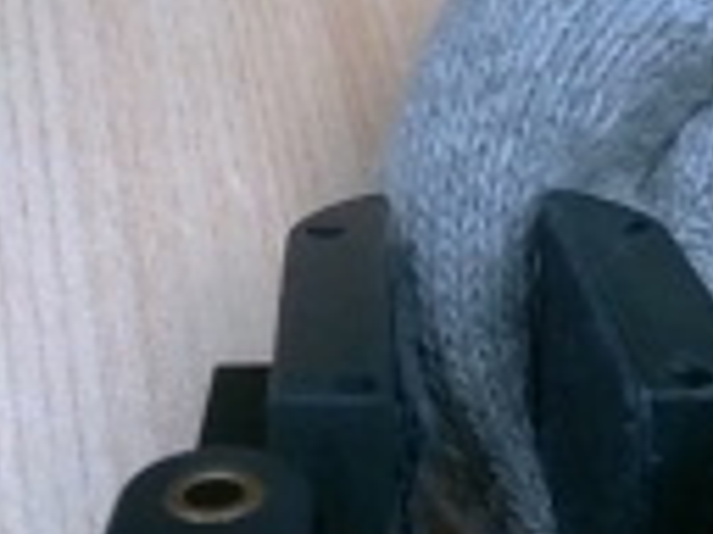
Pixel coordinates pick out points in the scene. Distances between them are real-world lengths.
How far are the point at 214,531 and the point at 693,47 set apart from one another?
0.068m

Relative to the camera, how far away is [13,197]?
4.95 inches

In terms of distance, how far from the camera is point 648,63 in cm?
10.7

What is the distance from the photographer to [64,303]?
0.121 metres

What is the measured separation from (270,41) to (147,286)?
1.24 inches

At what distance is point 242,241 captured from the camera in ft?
0.405

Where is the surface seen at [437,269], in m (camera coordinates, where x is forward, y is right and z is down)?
(0.099, 0.007, 0.000)

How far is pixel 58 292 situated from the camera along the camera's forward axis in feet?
0.398

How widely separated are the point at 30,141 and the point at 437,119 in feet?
0.159

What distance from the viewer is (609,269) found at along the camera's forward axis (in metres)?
0.085

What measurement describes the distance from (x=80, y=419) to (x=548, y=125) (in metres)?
0.052

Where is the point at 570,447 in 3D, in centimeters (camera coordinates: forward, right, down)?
(8.4, 1.5, 1.2)

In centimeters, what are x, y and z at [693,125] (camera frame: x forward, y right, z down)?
(11.3, 3.2, -1.3)

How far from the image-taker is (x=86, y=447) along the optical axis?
11.5 cm

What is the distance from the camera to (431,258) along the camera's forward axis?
0.325 ft

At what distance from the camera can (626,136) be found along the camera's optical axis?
0.108m
